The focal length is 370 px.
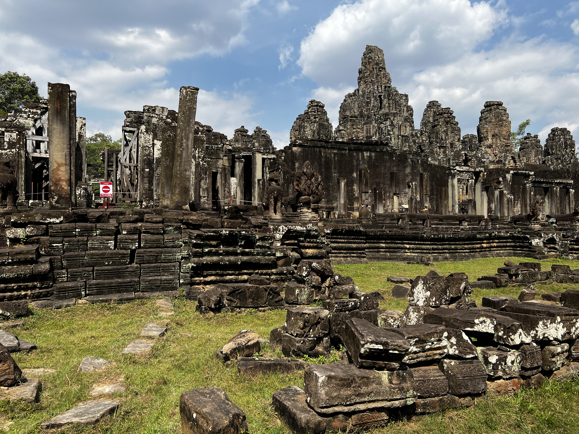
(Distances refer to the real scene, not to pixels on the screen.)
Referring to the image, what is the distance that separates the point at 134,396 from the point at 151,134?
16710mm

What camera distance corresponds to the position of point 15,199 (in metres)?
14.4

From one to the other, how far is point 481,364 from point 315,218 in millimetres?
12077

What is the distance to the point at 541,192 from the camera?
3734cm

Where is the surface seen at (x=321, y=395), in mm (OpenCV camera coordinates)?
(249, 1365, 2871)

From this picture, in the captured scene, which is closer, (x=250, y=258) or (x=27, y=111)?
(x=250, y=258)

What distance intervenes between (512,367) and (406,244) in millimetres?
13075

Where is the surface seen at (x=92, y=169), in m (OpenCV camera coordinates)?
(-19.52, -4.76, 37.16)

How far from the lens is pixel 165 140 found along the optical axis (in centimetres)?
1130

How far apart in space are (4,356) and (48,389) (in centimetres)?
48

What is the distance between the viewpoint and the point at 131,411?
10.3ft

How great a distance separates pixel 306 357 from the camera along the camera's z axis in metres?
4.42

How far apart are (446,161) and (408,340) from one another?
3552cm

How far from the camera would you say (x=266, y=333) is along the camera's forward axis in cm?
552

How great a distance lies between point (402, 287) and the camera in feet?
27.5

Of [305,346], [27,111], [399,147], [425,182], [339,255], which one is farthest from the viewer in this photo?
[399,147]

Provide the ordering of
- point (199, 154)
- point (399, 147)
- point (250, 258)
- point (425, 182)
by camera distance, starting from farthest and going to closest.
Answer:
1. point (399, 147)
2. point (425, 182)
3. point (199, 154)
4. point (250, 258)

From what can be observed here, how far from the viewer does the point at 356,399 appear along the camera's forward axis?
9.69 ft

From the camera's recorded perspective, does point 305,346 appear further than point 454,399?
Yes

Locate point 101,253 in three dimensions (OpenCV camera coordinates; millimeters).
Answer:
(-3647, 714, 7258)

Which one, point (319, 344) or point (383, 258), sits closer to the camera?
point (319, 344)

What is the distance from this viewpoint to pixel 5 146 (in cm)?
2095

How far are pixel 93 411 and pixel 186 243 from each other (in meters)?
5.14
